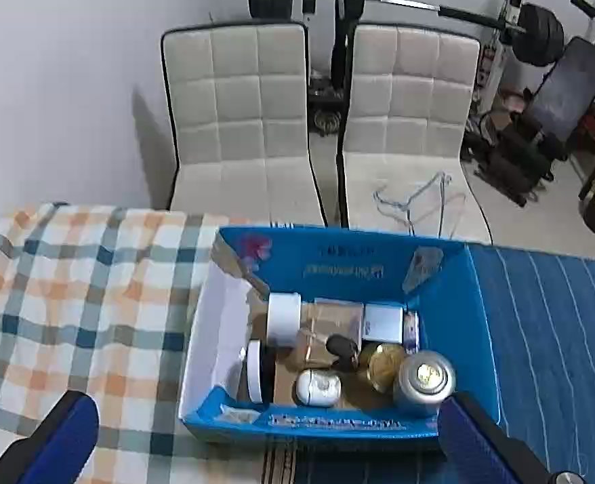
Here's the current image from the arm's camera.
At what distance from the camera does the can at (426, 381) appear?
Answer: The scene depth at the can at (426, 381) is 41.8 centimetres.
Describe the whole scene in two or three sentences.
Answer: An open blue box holding an assortment of small containers and packages sits on a surface covered with a plaid cloth and a dark blue striped cloth. Behind it are two pale padded chairs, one with blue hangers on its seat, and some gym equipment with a barbell. Dark blue gripper fingers show at the bottom of the view.
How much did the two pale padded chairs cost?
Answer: The photo can't tell us what the chairs cost.
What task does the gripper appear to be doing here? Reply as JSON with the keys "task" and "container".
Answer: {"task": "picking items from or placing items into a container", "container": "open box"}
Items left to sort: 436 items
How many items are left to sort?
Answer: There are 436 items left to sort.
